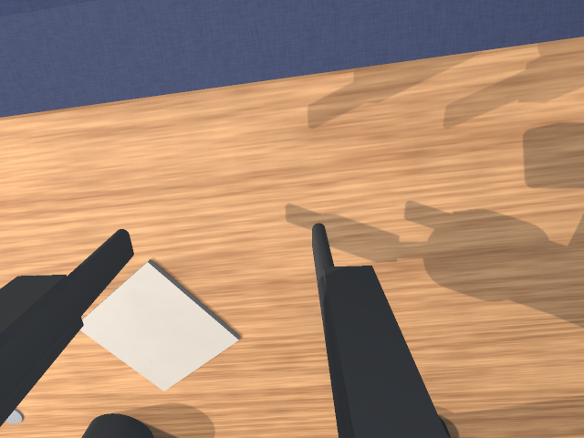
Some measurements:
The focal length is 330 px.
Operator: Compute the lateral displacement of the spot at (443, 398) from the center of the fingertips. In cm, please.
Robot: right: 18.1 cm
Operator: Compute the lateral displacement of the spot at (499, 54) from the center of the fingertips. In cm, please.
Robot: right: 16.0 cm
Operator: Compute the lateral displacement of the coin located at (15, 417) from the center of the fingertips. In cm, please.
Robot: left: 26.9 cm
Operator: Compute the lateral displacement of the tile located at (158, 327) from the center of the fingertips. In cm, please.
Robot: left: 8.7 cm
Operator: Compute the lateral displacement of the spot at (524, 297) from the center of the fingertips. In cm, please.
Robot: right: 22.4 cm
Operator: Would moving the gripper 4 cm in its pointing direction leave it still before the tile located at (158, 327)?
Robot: yes
